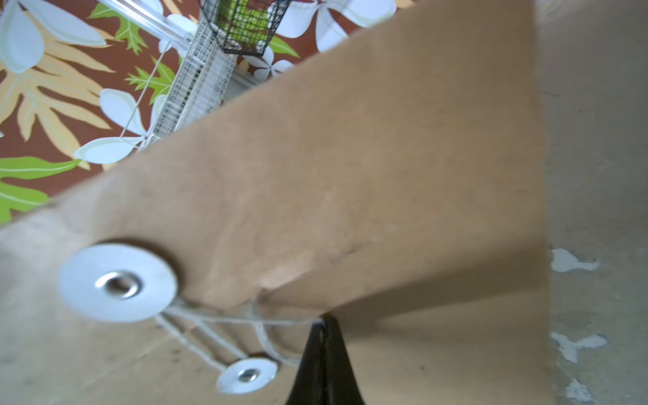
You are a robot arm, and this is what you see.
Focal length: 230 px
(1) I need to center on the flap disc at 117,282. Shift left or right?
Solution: Looks like left.
